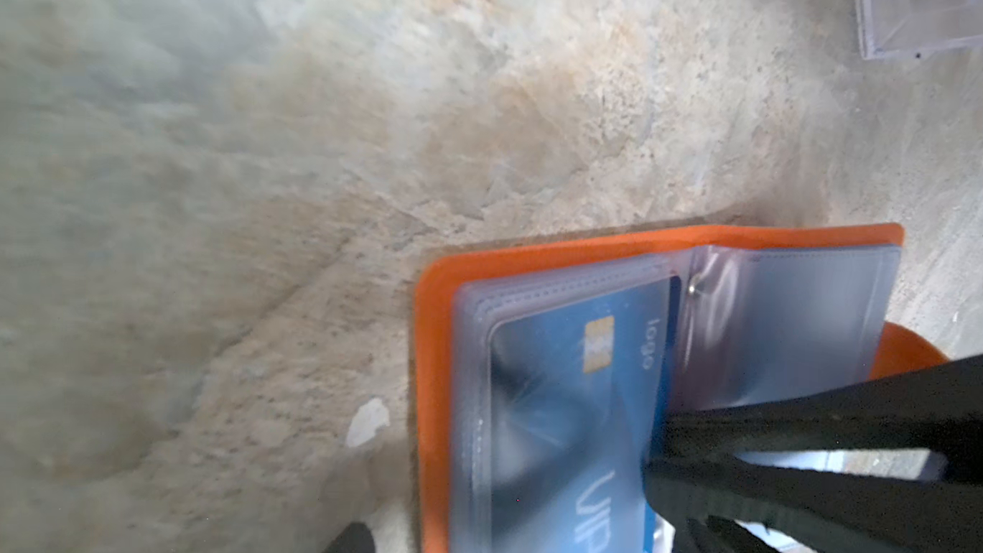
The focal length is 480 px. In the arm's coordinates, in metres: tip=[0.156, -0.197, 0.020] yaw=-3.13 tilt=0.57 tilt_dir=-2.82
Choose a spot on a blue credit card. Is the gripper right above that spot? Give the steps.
Blue credit card: pixel (576, 360)
Going straight down, the gripper lands at: (502, 529)
Error right in the picture ≈ 0.018 m
Error up in the picture ≈ 0.031 m
Picture right, in the arm's axes = (cos(yaw), sin(yaw)) = (cos(-3.13), sin(-3.13)) = (-1.000, -0.012)
Picture up, in the arm's axes = (-sin(yaw), cos(yaw)) = (0.012, -1.000)
Move = error right × picture right + error up × picture up = 0.018 × (-1.000, -0.012) + 0.031 × (0.012, -1.000) = (-0.018, -0.031) m
Target = tip + move = (0.156, -0.197) + (-0.018, -0.031) = (0.138, -0.228) m
Length of the move = √((-0.018)² + (-0.031)²) = 0.036 m
Lined up (within 0.02 m)? 0.036 ≥ 0.02, so no
